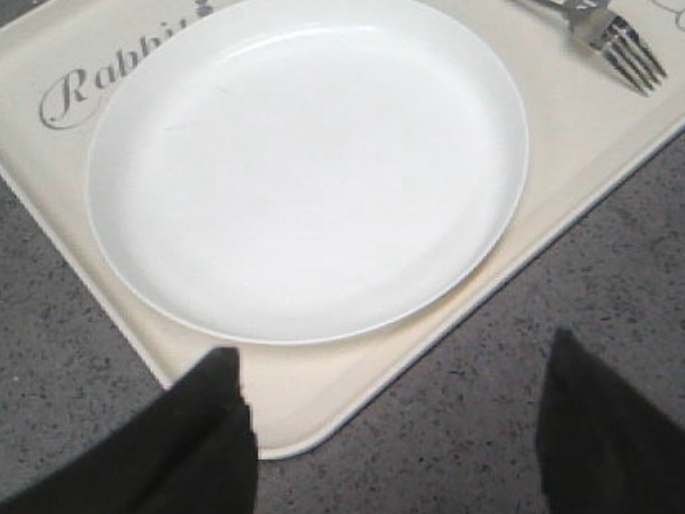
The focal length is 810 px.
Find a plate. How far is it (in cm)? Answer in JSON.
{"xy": [308, 164], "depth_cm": 35.3}
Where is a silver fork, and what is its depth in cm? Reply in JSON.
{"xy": [594, 25], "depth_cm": 36.9}
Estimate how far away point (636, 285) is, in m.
0.317
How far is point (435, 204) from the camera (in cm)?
33.8
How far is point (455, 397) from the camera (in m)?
0.297
